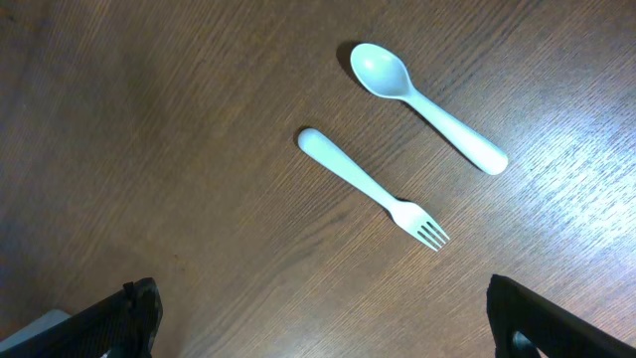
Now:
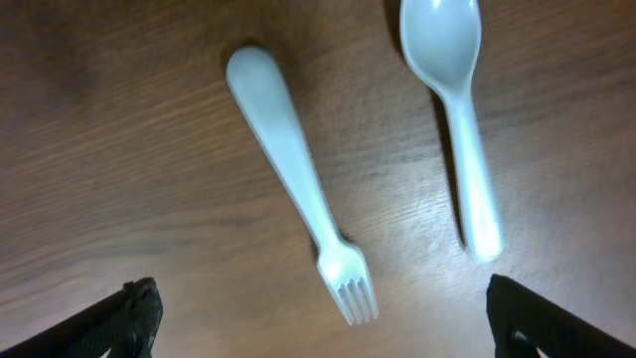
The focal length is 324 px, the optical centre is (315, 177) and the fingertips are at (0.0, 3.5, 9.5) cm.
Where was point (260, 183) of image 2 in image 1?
[341, 190]
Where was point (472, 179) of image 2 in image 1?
[451, 129]
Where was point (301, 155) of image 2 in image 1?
[352, 165]
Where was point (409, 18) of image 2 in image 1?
[361, 75]
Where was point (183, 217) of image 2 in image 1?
[312, 227]
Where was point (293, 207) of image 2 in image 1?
[364, 194]
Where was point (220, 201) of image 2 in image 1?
[326, 210]
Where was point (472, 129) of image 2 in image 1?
[432, 105]
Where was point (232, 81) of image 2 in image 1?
[303, 148]
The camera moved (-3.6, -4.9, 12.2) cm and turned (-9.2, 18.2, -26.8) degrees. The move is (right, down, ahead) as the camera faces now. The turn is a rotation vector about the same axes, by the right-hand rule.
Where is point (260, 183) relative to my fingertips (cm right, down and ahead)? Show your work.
Match in image 1: (341, 190)
Lens distortion: small
Without the rotation = (341, 190) rotated by (9.2, -18.2, 26.8) degrees = (243, 125)
Parallax in y = 125 − 183 = -58 px
Pixels from centre = 125 − 177 = -52 px
Depth = (focal length × move down − pixels from centre × move ahead) / parallax = (324 × (-4.9) − (-52) × 12.2) / (-58) = (-1587.6 − (-634.4)) / (-58) = -953.2 / (-58) = 16.4 cm
Right of the camera = (x − centre x) × depth / focal length = (260 − 315) × 16.4 / 324 = -2.8 cm
Down from the camera = (y − centre y) × depth / focal length = (183 − 177) × 16.4 / 324 = 0.3 cm
Offset = (right, down, depth) − fingertips = (-2.8, 0.3, 16.4) − (0.0, 3.5, 9.5) = (-2.8, -3.2, 6.9) cm
Between the fingers? no
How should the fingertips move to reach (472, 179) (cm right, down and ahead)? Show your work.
Match in image 1: (451, 129)
Lens distortion: small
Without the rotation = (451, 129) rotated by (9.2, -18.2, 26.8) degrees = (364, 123)
Parallax in x = 364 − 472 = -108 px
Pixels from centre = 364 − 315 = 49 px
Depth = (focal length × move right − pixels from centre × move ahead) / parallax = (324 × (-3.6) − 49 × 12.2) / (-108) = (-1166.4 − 597.8) / (-108) = -1764.2 / (-108) = 16.3 cm
Right of the camera = (x − centre x) × depth / focal length = (472 − 315) × 16.3 / 324 = 7.9 cm
Down from the camera = (y − centre y) × depth / focal length = (179 − 177) × 16.3 / 324 = 0.1 cm
Offset = (right, down, depth) − fingertips = (7.9, 0.1, 16.3) − (0.0, 3.5, 9.5) = (7.9, -3.4, 6.8) cm
Between the fingers? no
